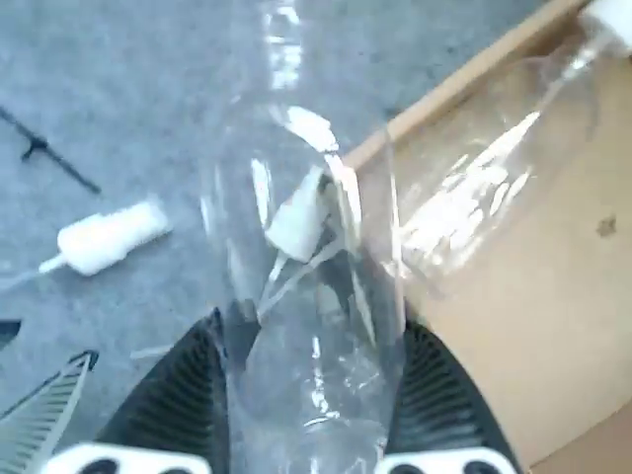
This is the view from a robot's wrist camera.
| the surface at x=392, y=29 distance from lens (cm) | 20 |
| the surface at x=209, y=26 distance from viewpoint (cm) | 20 |
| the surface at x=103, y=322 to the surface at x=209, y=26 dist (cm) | 15 |
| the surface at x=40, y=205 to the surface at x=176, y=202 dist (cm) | 6 |
